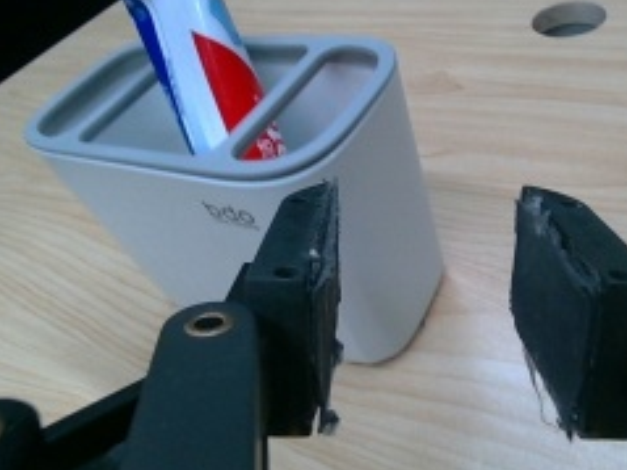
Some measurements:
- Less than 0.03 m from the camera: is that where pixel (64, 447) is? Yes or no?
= No.
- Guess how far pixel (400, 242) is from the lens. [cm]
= 21.1
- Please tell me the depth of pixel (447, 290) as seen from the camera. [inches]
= 10.1
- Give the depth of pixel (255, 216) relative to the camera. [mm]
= 180
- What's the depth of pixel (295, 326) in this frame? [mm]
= 77
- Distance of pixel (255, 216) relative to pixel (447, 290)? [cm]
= 11.3
